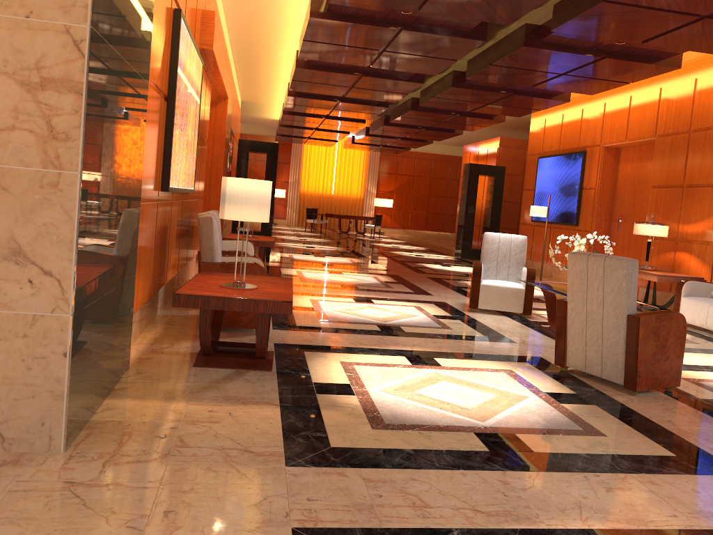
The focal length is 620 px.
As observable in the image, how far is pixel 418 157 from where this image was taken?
27.6 meters

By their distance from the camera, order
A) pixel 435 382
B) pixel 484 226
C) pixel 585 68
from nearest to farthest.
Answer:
pixel 435 382, pixel 585 68, pixel 484 226

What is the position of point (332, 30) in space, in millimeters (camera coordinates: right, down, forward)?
(-298, -2630, 7665)

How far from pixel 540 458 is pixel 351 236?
19268mm

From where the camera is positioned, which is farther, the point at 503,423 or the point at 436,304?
the point at 436,304

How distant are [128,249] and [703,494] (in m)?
3.21

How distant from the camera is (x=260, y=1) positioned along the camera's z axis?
31.6 ft

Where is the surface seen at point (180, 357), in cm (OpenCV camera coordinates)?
(-123, 80, 430)

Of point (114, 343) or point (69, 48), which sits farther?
point (114, 343)

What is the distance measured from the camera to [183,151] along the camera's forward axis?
5.75 m

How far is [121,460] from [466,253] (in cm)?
1412

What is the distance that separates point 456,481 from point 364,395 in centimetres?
117

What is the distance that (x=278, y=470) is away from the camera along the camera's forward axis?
2651mm

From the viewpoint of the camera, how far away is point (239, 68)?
49.0 ft

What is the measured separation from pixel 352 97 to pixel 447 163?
1546 centimetres

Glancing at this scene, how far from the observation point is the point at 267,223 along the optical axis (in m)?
15.3

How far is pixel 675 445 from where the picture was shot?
341cm

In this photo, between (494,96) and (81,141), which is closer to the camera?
(81,141)

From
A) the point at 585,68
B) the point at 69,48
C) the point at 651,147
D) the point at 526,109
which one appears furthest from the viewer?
the point at 526,109

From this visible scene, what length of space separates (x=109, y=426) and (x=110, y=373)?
0.49 metres

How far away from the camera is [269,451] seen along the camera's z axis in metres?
2.84

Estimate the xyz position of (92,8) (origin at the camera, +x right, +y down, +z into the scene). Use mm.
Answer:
(-1078, -958, 2518)

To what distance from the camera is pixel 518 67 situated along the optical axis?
865 centimetres
